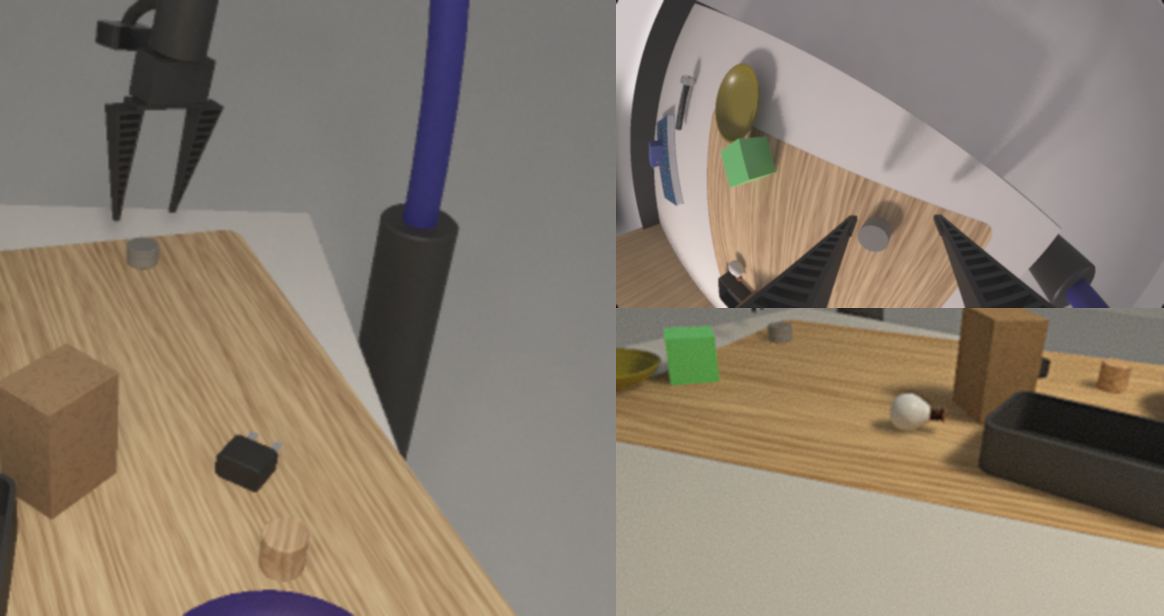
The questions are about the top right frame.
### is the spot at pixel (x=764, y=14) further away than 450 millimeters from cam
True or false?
True

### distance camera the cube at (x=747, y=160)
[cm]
17.0

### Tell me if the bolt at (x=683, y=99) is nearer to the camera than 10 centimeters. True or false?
False

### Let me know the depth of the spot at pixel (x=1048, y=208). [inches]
28.3

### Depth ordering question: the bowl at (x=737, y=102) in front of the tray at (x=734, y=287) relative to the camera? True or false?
True

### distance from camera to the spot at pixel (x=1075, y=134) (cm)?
65.5

